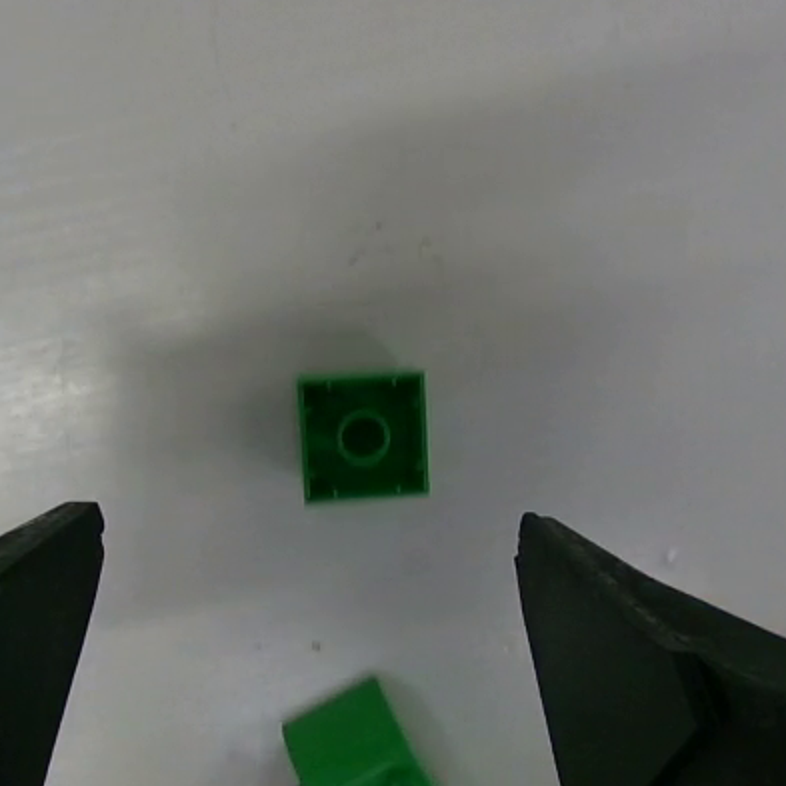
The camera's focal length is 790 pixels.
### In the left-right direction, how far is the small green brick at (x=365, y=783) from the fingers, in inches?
Right 0.6 inches

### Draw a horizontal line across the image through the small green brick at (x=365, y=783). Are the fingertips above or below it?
Above

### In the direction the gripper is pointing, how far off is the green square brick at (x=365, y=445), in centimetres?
4.2 centimetres

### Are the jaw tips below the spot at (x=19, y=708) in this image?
No

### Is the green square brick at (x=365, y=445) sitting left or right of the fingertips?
Right

